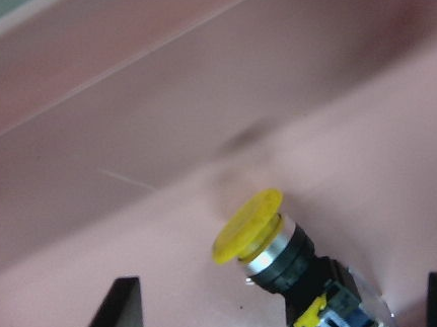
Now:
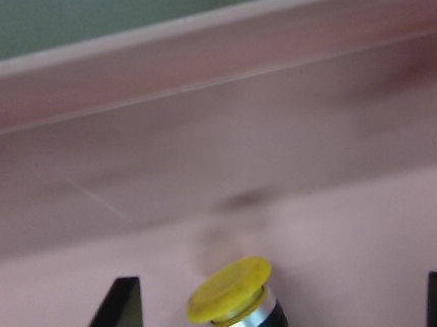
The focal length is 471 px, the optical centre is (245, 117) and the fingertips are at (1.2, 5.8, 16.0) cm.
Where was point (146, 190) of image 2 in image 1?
[148, 154]
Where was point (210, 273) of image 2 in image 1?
[229, 216]
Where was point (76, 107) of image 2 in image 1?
[57, 92]
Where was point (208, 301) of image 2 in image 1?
[228, 240]
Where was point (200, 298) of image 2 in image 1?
[221, 240]
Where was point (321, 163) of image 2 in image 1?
[309, 83]
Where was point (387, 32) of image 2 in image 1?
out of view
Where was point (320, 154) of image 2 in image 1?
[306, 74]
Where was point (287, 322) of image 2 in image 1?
[312, 242]
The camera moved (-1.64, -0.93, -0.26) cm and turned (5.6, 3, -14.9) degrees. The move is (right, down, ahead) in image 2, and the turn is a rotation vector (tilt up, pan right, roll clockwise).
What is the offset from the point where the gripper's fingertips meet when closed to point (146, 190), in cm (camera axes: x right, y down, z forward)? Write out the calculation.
In image 1: (148, 154)
Lens distortion: small
Without the rotation = (148, 154) rotated by (-5.6, -3, 14.9) degrees = (109, 171)
Shift in x = 109 - 146 = -37 px
Pixels from centre = 109 - 245 = -136 px
Depth = (focal length * move right - pixels from centre * move ahead) / shift = (471 * (-1.64) - (-136) * (-0.26)) / (-37) = (-772.44 - 35.36) / (-37) = -807.8 / (-37) = 21.8 cm
Right of the camera = (x - centre x) * depth / focal length = (146 - 245) * 21.8 / 471 = -4.6 cm
Down from the camera = (y - centre y) * depth / focal length = (190 - 117) * 21.8 / 471 = 3.4 cm
Offset = (right, down, depth) - fingertips = (-4.6, 3.4, 21.8) - (1.2, 5.8, 16.0) = (-5.8, -2.4, 5.8) cm
Between the fingers? no
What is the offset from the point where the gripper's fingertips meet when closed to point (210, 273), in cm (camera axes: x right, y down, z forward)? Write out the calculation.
In image 1: (229, 216)
Lens distortion: small
Without the rotation = (229, 216) rotated by (-5.6, -3, 14.9) degrees = (172, 254)
Shift in x = 172 - 210 = -38 px
Pixels from centre = 172 - 245 = -73 px
Depth = (focal length * move right - pixels from centre * move ahead) / shift = (471 * (-1.64) - (-73) * (-0.26)) / (-38) = (-772.44 - 18.98) / (-38) = -791.42 / (-38) = 20.8 cm
Right of the camera = (x - centre x) * depth / focal length = (210 - 245) * 20.8 / 471 = -1.5 cm
Down from the camera = (y - centre y) * depth / focal length = (273 - 117) * 20.8 / 471 = 6.9 cm
Offset = (right, down, depth) - fingertips = (-1.5, 6.9, 20.8) - (1.2, 5.8, 16.0) = (-2.7, 1.1, 4.8) cm
Between the fingers? no
